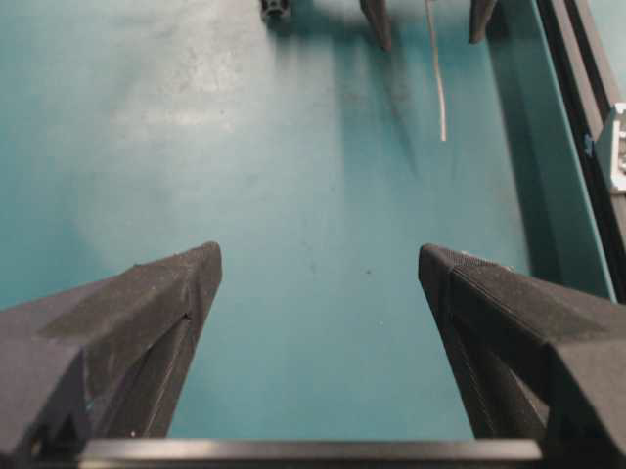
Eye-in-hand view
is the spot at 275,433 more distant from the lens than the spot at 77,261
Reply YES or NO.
NO
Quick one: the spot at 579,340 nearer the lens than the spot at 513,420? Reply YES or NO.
YES
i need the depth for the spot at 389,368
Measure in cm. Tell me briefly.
It's about 26.6cm away.
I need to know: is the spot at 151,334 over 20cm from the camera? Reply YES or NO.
NO
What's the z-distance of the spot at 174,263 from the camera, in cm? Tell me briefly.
13.9cm, roughly.
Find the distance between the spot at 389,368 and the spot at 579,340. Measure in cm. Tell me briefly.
Best guess: 17.8cm.
